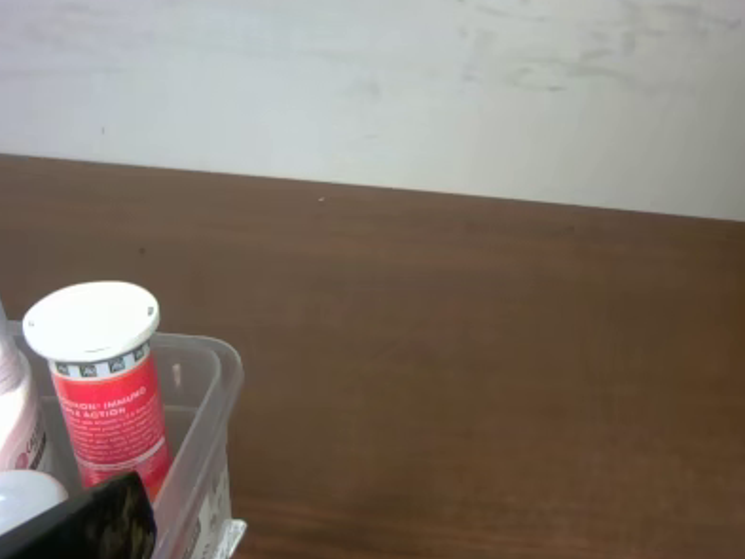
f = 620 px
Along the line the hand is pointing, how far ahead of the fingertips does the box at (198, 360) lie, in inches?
4.9
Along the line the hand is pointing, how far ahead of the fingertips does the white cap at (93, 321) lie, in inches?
3.2
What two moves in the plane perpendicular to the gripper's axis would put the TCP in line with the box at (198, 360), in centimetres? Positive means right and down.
[-9.4, 5.2]
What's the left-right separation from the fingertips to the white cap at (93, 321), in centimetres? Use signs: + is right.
-10.1
